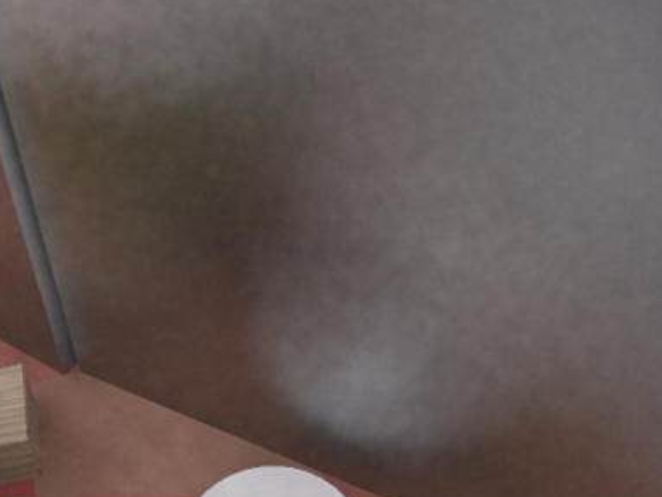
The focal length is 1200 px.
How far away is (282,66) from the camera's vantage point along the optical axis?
32.0cm

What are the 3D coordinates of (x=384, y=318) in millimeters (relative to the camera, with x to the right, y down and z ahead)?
(17, 22, 381)

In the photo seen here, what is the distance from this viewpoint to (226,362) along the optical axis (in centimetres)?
44.3

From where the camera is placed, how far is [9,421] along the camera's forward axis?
0.453 metres

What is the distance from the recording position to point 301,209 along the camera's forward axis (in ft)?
1.181

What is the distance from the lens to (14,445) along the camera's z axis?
1.474 ft

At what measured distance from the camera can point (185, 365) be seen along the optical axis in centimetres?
45.8

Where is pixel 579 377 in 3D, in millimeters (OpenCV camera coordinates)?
(72, 38, 359)

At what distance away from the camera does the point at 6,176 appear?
0.408 m

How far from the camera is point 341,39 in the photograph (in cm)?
30.4

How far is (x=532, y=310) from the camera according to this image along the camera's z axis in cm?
34.7
